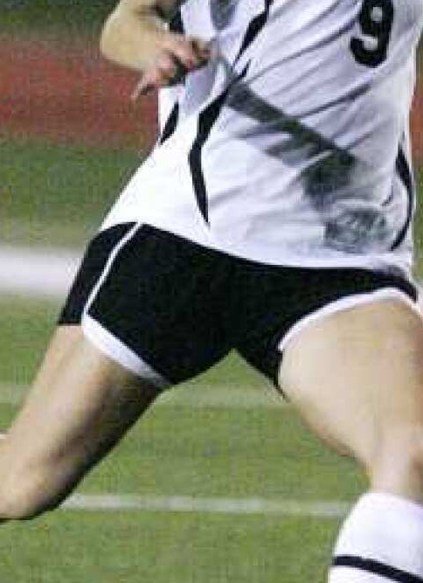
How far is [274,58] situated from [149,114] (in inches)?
2032

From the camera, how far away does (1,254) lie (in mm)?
38286

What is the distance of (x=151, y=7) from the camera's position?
13.1 meters

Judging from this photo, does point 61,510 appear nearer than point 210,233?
No

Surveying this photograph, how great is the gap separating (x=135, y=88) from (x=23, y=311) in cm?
2146

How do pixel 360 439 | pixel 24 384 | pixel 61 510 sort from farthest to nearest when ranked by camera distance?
pixel 24 384, pixel 61 510, pixel 360 439

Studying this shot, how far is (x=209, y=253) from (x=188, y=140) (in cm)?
24

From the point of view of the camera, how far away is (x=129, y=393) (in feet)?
45.3

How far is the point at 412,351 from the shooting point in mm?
13328

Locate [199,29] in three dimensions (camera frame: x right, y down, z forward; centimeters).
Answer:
(-2, -49, 1375)

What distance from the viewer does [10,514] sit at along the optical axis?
1428cm

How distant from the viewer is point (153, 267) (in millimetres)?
13735

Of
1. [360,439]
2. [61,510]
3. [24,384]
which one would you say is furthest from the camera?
[24,384]

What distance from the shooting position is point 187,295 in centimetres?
1368

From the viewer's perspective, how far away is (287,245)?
1363 cm

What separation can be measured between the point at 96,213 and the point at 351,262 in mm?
29919

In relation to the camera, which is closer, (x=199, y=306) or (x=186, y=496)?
(x=199, y=306)

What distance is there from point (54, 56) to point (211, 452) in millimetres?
50510

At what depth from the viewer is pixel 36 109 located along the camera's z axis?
6406 centimetres

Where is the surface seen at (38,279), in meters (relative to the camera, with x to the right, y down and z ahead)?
(-0.86, -0.06, 36.19)

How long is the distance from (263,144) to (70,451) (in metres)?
0.73

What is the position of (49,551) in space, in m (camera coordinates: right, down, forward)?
(-0.47, 0.75, 21.26)
